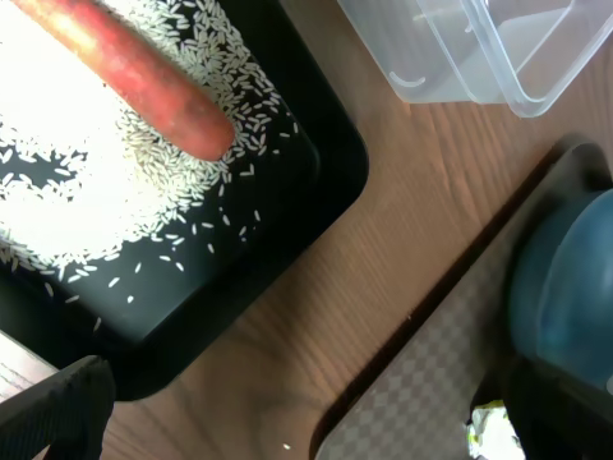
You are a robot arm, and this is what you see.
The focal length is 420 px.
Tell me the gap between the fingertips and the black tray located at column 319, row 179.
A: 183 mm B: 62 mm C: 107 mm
A

